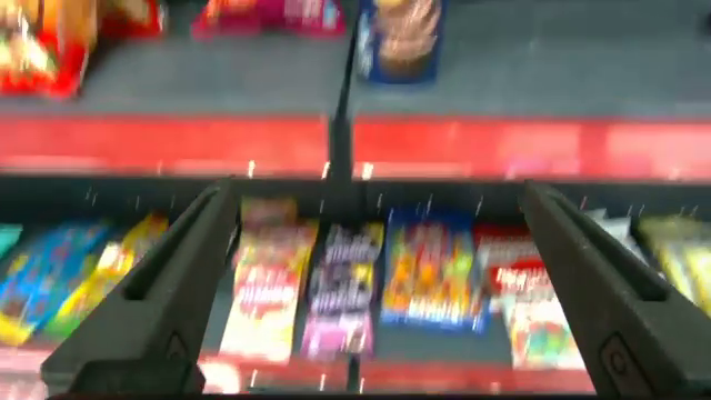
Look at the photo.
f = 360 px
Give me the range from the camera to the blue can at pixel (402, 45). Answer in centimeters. 25.0 centimeters, roughly.
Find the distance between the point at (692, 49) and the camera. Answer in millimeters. About 333 millimeters.
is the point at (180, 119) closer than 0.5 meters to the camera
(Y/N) Y
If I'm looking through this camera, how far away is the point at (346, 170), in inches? It's roughly 10.5 inches from the lens.
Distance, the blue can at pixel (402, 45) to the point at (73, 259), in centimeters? Close to 78.5 centimeters.
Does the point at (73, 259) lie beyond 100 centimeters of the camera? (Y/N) N
